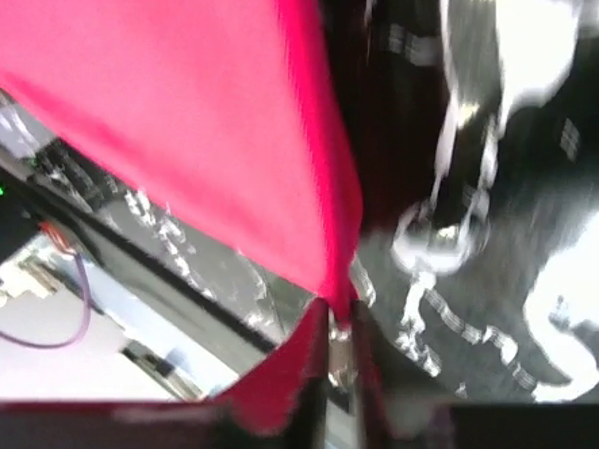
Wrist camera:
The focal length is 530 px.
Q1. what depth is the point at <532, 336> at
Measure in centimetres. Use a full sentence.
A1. In this image, the depth of the point at <532, 336> is roughly 13.7 cm.

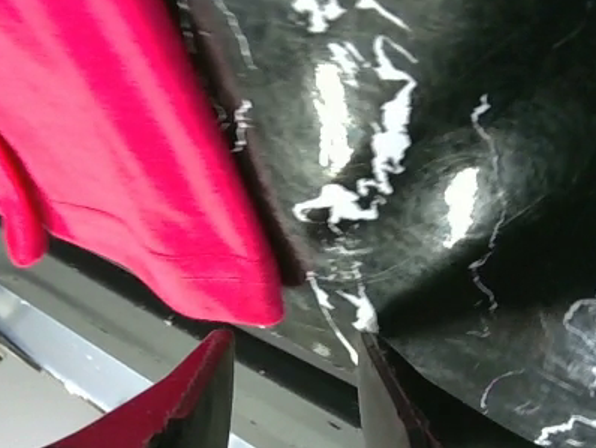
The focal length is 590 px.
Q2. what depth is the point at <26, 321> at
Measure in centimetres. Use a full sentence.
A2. In this image, the depth of the point at <26, 321> is roughly 53.4 cm.

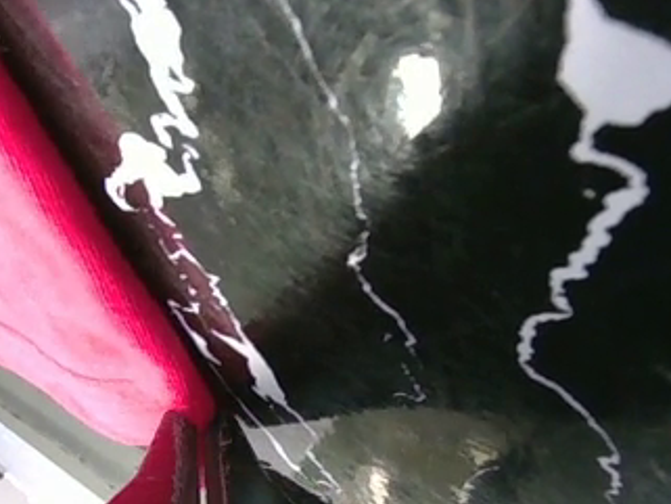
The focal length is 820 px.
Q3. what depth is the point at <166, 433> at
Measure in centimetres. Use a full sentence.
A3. In this image, the depth of the point at <166, 433> is roughly 12.5 cm.

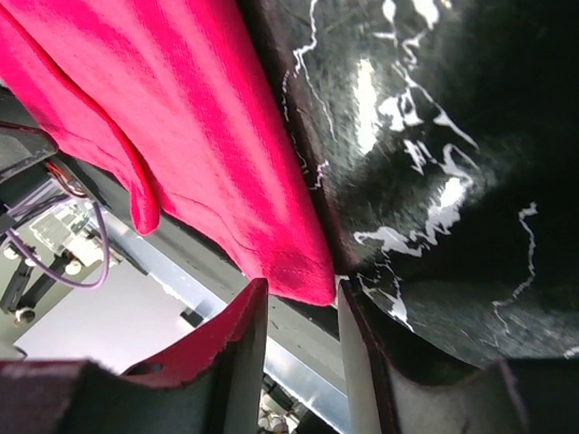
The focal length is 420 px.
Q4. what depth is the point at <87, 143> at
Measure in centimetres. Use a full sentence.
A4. In this image, the depth of the point at <87, 143> is roughly 22.3 cm.

